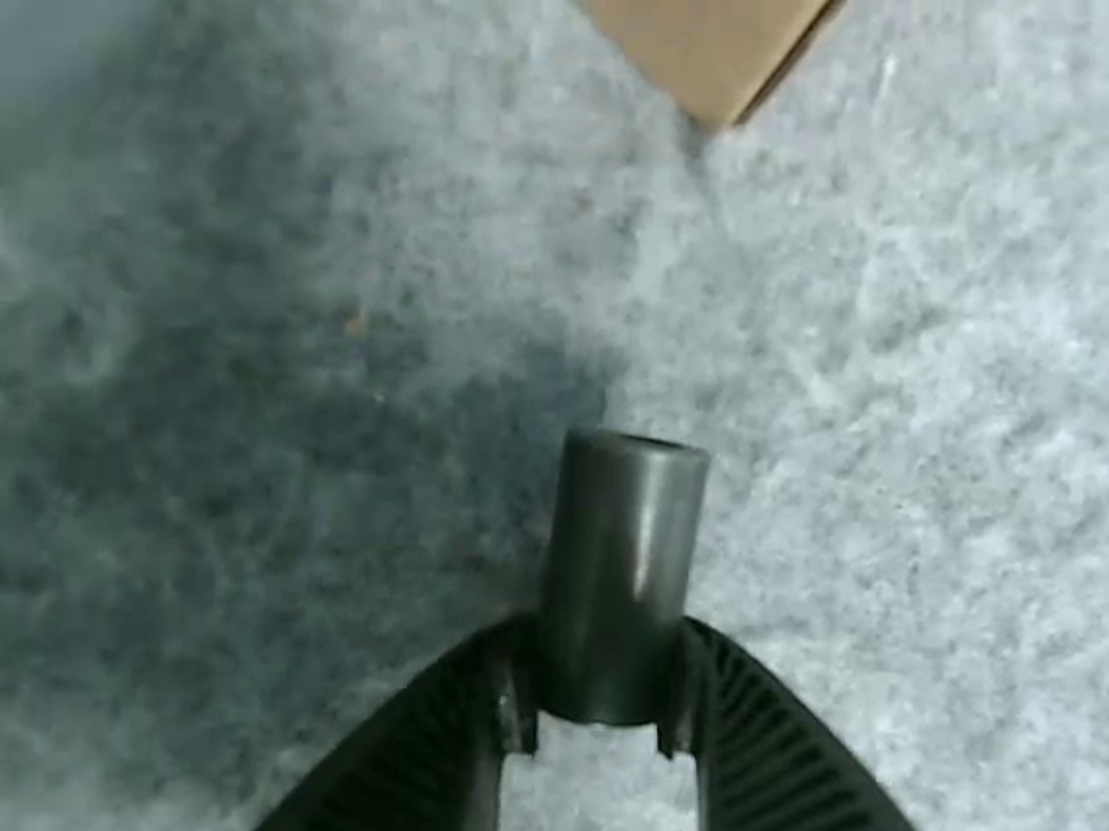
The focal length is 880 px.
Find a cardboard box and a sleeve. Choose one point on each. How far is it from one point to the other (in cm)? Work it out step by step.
Cardboard box: pixel (716, 51), depth ~ 13.1 cm
Sleeve: pixel (621, 560), depth ~ 11.1 cm
Gap in the image plane ~ 7.4 cm
Depth gap = 13.1 - 11.1 = 2.0 cm
Distance = sqrt(gap in the image plane**2 + depth gap**2) = sqrt(7.4**2 + 2.0**2) = 7.7 cm
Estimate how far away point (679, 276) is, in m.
0.15
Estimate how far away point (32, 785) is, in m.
0.11
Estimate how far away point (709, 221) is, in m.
0.15
